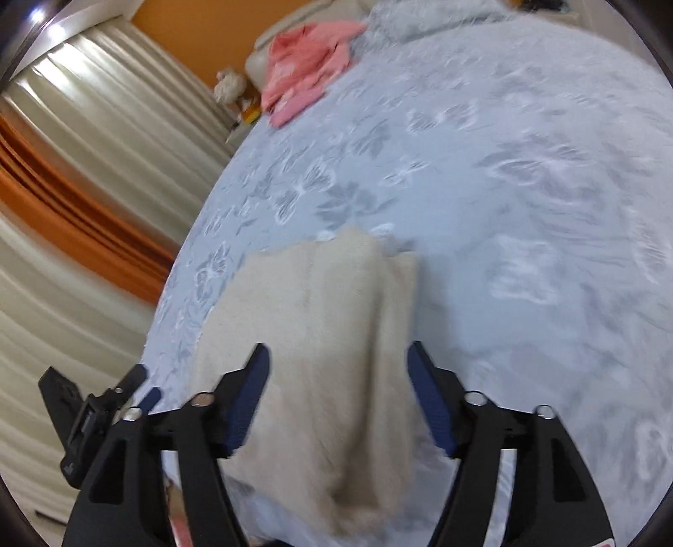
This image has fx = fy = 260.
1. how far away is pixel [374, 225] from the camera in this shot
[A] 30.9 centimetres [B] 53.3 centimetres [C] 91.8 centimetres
A
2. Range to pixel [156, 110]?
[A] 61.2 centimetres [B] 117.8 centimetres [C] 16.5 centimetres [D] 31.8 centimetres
B
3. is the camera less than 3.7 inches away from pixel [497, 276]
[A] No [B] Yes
A
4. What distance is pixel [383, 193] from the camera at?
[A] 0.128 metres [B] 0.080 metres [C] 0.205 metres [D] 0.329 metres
D
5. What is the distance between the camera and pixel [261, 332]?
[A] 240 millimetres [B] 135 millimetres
A
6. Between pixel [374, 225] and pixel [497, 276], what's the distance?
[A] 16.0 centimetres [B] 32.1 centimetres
A
